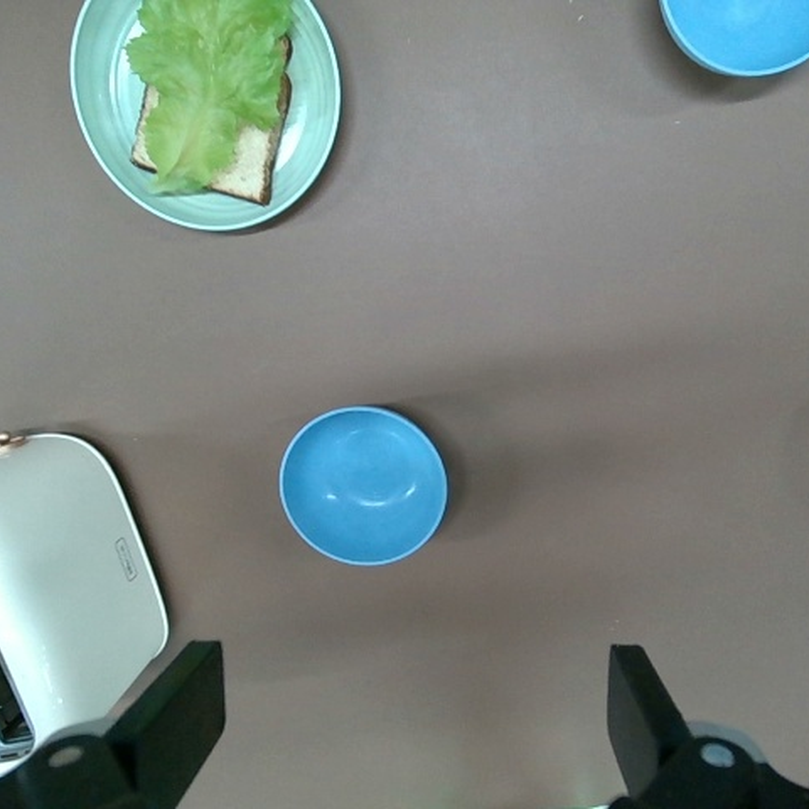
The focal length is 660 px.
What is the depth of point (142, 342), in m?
0.557
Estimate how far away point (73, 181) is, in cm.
52.5
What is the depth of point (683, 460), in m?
0.567
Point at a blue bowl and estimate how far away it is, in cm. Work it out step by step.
Location: (363, 481)
Edges: (280, 485), (445, 485)
Apparent size = 445 - 280 = 165 px
Actual size ≈ 13.5 cm
Distance = focal length * actual size / apparent size = 660 * 13.5 / 165 = 54.0 cm
